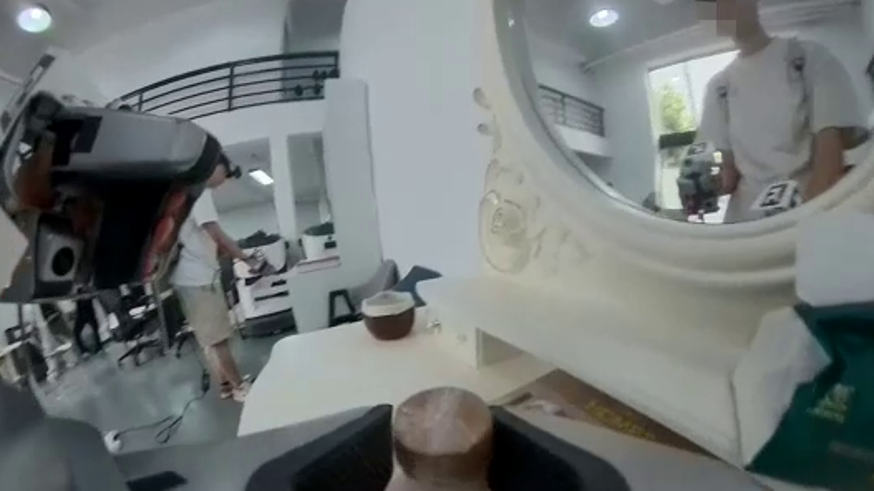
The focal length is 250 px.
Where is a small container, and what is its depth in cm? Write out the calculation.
Location: (385, 312)
Edges: (364, 315), (413, 315)
Size in pixels = 413 - 364 = 49 px
Real size ~ 8.8 cm
Depth = focal length * real size / size in pixels = 250 * 8.8 / 49 = 44.9 cm
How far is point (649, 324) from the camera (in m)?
0.200
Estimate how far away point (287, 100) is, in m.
2.702
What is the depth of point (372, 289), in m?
1.360
